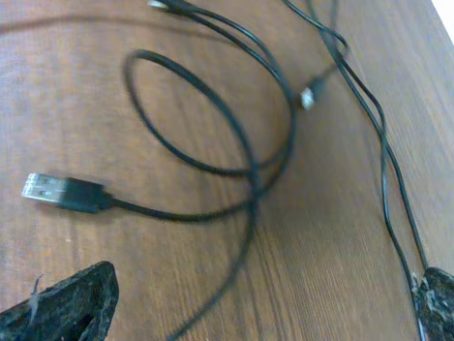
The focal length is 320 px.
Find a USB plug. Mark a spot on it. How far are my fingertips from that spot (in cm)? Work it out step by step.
Where the fingertips would meet: at (270, 281), depth ~ 9.5 cm
USB plug: at (76, 195), depth ~ 14.7 cm
Forward = object depth - fingertip depth = 14.7 - 9.5 = 5.2 cm
Right of the fingertips ~ -9.1 cm
Down from the fingertips ~ -2.1 cm
Total distance = sqrt(forward**2 + right**2 + down**2) = sqrt(5.2**2 + (-9.1)**2 + (-2.1)**2) = 10.7 cm
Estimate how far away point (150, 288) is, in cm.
15.2
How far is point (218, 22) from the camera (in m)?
0.24
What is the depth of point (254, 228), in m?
0.19
